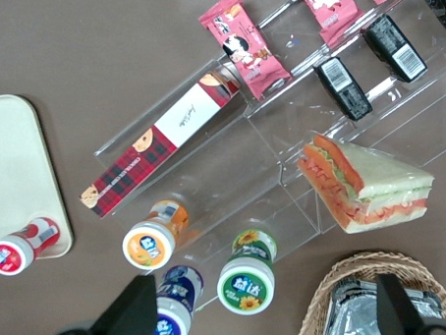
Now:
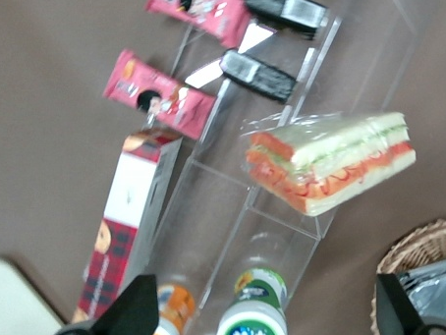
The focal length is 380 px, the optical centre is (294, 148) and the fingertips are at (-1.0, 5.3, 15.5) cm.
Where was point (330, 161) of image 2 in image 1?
[380, 200]
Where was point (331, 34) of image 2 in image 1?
[419, 92]
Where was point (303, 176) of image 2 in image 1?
[359, 204]
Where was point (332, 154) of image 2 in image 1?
[384, 196]
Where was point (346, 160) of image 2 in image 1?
[388, 203]
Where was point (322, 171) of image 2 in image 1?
[372, 206]
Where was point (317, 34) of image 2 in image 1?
[407, 84]
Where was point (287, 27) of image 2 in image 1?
[387, 63]
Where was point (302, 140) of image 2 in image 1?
[368, 174]
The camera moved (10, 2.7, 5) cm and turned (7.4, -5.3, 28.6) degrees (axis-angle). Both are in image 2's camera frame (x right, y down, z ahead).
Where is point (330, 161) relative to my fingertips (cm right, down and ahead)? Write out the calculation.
Same point in image 1: (380, 200)
Lens distortion: small
With the camera's turn undone = (380, 200) rotated by (-7.4, 5.3, -28.6) degrees = (446, 192)
Disparity in x = 446 − 330 = 116 px
Pixels from centre = 446 − 294 = 152 px
Depth = (focal length × move right − pixels from centre × move ahead) ÷ disparity = (380 × 10 − 152 × 5) ÷ 116 = (3800 − 760) ÷ 116 = 3040 ÷ 116 = 26.2 cm
Right of the camera = (x − centre x) × depth ÷ focal length = (330 − 294) × 26.2 ÷ 380 = 2.5 cm
Down from the camera = (y − centre y) × depth ÷ focal length = (161 − 148) × 26.2 ÷ 380 = 0.9 cm
Offset = (right, down, depth) − fingertips = (2.5, 0.9, 26.2) − (-1.0, 5.3, 15.5) = (3.5, -4.4, 10.7) cm
Between the fingers? no
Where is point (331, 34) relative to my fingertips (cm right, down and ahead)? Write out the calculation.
Same point in image 1: (419, 92)
Lens distortion: small
With the camera's turn undone = (419, 92) rotated by (-7.4, 5.3, -28.6) degrees = (424, 77)
Disparity in x = 424 − 331 = 93 px
Pixels from centre = 424 − 294 = 130 px
Depth = (focal length × move right − pixels from centre × move ahead) ÷ disparity = (380 × 10 − 130 × 5) ÷ 93 = (3800 − 650) ÷ 93 = 3150 ÷ 93 = 33.9 cm
Right of the camera = (x − centre x) × depth ÷ focal length = (331 − 294) × 33.9 ÷ 380 = 3.3 cm
Down from the camera = (y − centre y) × depth ÷ focal length = (34 − 148) × 33.9 ÷ 380 = -10.2 cm
Offset = (right, down, depth) − fingertips = (3.3, -10.2, 33.9) − (-1.0, 5.3, 15.5) = (4.3, -15.5, 18.4) cm
Between the fingers? no
